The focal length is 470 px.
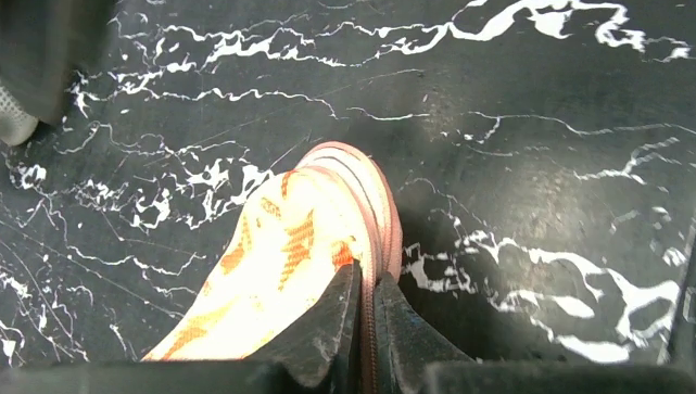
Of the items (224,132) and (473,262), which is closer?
(473,262)

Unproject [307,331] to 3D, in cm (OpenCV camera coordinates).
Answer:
(-0.8, 2.7, 9.2)

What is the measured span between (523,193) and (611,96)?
0.058 meters

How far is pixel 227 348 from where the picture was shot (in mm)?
182

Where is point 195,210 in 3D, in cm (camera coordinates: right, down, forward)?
(-10.4, 0.9, 32.8)

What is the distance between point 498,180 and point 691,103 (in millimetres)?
84

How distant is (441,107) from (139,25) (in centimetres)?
31.9

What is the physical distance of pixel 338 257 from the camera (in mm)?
155

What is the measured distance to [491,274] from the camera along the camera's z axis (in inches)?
8.29

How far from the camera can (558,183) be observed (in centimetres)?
20.7

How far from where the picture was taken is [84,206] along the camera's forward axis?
40.2cm

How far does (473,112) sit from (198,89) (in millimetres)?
221

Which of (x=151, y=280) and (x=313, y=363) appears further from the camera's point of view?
(x=151, y=280)

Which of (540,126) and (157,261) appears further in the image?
(157,261)

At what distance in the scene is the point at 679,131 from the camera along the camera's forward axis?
7.39 inches

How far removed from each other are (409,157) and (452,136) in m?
0.025

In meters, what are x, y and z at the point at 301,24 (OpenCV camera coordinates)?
(-0.031, -0.116, 0.326)

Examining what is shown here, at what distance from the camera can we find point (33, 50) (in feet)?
0.582

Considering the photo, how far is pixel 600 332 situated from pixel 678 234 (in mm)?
49

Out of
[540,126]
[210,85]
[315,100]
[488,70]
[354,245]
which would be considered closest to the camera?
[354,245]

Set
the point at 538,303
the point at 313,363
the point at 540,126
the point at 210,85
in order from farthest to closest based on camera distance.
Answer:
the point at 210,85 → the point at 540,126 → the point at 538,303 → the point at 313,363

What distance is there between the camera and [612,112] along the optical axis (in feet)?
0.668

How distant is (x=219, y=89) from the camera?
352mm
